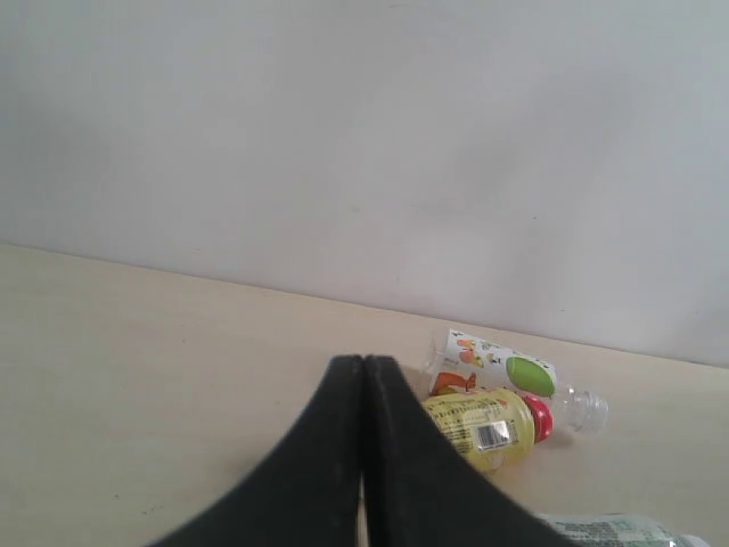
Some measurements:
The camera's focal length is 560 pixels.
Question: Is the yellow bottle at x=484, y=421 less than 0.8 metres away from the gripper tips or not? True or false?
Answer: true

